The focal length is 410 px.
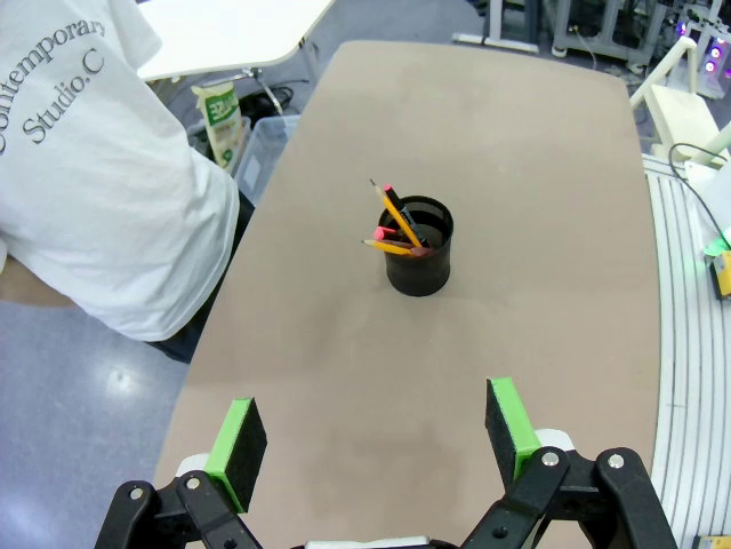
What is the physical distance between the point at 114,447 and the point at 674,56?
2.461 metres

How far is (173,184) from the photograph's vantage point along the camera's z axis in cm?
55.9

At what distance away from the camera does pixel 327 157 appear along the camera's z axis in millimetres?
644

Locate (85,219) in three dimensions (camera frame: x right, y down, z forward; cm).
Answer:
(-37.0, -8.2, 45.3)

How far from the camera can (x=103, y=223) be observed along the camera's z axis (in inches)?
18.82

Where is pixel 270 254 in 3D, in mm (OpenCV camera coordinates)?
(-137, -39, 577)

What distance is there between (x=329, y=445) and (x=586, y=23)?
2558mm

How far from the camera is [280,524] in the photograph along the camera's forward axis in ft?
1.368

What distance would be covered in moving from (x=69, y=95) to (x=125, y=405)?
1.534m

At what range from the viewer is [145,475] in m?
1.380

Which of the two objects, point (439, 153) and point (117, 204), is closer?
point (117, 204)

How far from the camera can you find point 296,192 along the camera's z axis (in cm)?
62.0

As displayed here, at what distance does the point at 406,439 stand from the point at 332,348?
0.143 m

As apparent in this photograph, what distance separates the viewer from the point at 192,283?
0.652m

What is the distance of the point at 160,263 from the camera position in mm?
583

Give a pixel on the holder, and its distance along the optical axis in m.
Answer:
(417, 245), 0.443 m

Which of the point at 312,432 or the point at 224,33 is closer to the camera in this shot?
the point at 312,432
